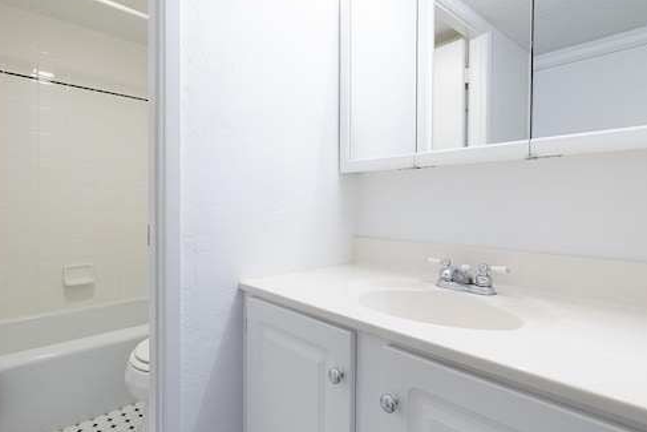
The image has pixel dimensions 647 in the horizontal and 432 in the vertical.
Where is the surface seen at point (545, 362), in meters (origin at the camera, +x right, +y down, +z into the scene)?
(0.32, 0.21, 0.55)

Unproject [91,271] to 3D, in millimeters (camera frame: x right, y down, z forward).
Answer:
(-1549, 370, 2102)

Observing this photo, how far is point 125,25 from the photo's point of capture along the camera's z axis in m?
2.01

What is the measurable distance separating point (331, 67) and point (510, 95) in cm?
58

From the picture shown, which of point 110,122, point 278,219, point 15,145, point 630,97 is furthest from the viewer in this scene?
point 110,122

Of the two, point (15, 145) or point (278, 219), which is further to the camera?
point (15, 145)

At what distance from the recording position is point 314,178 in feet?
3.95

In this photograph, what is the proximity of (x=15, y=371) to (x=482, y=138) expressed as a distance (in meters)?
1.97

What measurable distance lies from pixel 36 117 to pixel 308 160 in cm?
183

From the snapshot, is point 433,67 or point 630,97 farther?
point 433,67

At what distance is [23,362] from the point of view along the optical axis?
1336mm

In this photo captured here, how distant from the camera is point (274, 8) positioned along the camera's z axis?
105 cm

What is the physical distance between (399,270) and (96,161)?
2054 millimetres

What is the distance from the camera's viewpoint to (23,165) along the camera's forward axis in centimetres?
181

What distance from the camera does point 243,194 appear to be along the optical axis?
0.99 meters

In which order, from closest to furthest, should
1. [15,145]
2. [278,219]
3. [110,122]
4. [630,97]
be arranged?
1. [630,97]
2. [278,219]
3. [15,145]
4. [110,122]

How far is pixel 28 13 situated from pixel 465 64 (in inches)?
94.0

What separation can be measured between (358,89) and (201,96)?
589mm

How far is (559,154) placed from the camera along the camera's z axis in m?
0.88

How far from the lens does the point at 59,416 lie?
1.43 m

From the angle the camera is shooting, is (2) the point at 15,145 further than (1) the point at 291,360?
Yes

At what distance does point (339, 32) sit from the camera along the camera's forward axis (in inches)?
49.6

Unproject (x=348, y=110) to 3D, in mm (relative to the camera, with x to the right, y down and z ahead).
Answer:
(81, -382, 1251)
